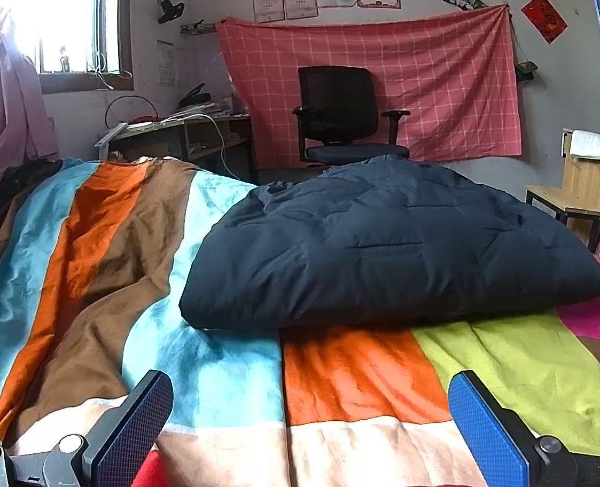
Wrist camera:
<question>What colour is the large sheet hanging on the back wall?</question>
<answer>Pinkish red with pale lines</answer>
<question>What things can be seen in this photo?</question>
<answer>A striped bed cover, a dark folded padded item, an office chair, a desk with things on it, a hanging checked cloth, a window and two gripper fingers are in view.</answer>
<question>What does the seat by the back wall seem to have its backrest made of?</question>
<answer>The backrest seems to be made of black mesh fabric.</answer>
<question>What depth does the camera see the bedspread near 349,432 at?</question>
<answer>around 0.245 m</answer>
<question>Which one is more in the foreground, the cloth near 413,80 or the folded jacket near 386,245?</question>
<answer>the folded jacket</answer>
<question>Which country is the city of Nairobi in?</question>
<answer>Kenya</answer>
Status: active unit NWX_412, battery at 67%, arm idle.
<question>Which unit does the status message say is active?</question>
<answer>NWX_412</answer>
